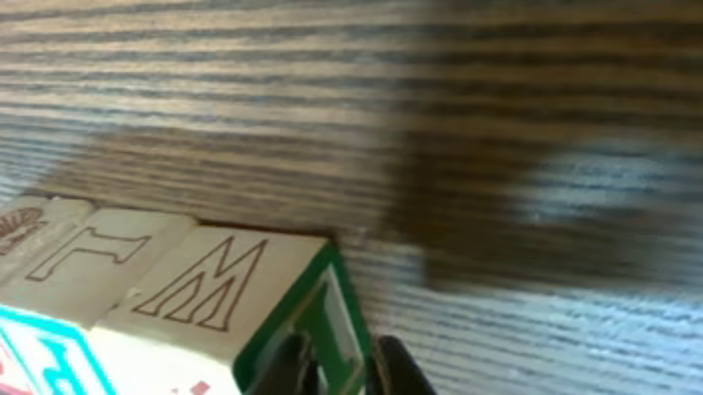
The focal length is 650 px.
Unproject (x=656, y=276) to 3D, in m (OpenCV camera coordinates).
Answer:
(0.039, 0.010, 0.085)

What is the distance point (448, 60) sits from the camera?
3.17 inches

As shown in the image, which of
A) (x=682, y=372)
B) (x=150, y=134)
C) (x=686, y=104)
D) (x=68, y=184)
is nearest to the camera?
(x=686, y=104)

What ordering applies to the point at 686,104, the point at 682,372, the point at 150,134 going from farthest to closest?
the point at 150,134 > the point at 682,372 > the point at 686,104

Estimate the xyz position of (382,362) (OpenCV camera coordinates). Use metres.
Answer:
(0.004, 0.021, 0.085)

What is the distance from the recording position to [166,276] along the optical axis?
11.0 cm

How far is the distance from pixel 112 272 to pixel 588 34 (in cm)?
8.7

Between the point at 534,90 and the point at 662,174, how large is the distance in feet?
0.058

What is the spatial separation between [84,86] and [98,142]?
0.50 inches

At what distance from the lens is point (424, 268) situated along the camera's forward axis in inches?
4.08

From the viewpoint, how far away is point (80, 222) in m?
0.134

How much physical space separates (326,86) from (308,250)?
0.030 m

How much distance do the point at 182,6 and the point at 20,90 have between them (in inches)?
2.11

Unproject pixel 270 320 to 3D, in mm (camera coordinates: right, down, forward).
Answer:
(-12, 18, 97)

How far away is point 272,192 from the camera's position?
11.0 centimetres

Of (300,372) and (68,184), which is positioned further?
(68,184)

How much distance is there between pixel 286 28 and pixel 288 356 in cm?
4.4

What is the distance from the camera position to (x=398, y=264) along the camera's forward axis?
0.106m

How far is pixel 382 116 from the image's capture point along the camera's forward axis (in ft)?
0.296

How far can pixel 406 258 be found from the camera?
104mm

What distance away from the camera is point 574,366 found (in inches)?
3.97

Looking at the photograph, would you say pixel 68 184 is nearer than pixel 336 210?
No
